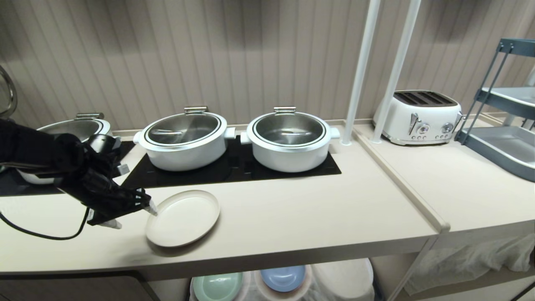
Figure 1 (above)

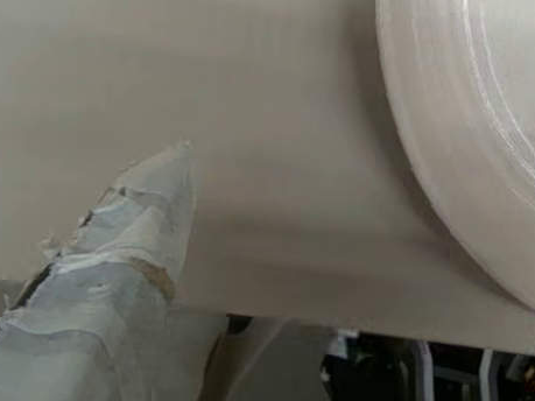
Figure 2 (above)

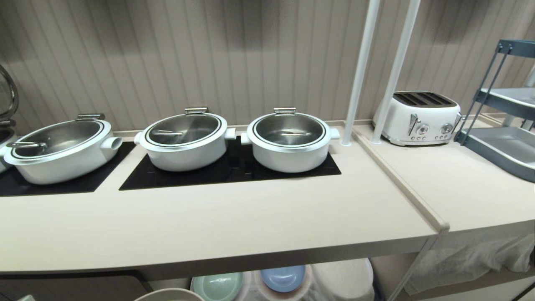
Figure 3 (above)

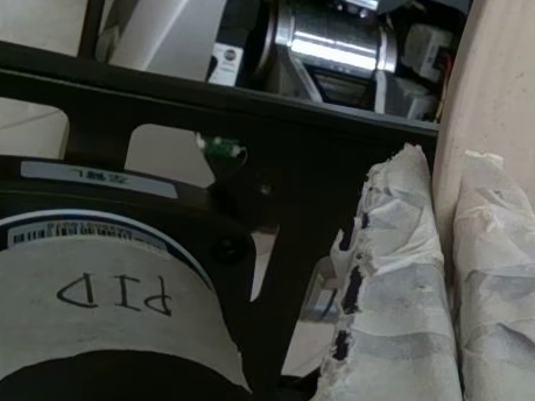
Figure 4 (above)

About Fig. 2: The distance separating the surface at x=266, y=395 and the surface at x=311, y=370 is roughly 7.5 cm.
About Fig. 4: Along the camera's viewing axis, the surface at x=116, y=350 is 14.8 cm out.
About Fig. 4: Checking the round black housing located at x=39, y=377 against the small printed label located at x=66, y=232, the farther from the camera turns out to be the small printed label.
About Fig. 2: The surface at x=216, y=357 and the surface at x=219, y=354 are 1.0 cm apart.
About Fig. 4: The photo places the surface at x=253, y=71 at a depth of 94.5 cm.
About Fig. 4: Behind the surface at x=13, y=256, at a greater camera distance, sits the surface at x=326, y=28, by 75.2 cm.
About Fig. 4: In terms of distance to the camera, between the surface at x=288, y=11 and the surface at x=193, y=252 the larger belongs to the surface at x=288, y=11.
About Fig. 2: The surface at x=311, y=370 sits 103.4 cm from the camera.
